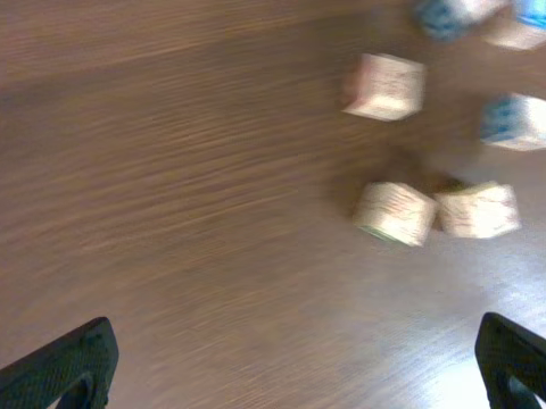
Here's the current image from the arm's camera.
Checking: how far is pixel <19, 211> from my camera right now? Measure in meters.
0.213 m.
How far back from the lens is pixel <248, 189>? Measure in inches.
9.2 in.
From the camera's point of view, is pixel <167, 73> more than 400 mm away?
Nope.
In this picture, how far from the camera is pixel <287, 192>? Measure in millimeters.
239 mm.
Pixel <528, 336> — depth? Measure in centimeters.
7.5 cm.
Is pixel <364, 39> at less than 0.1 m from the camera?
Nope.
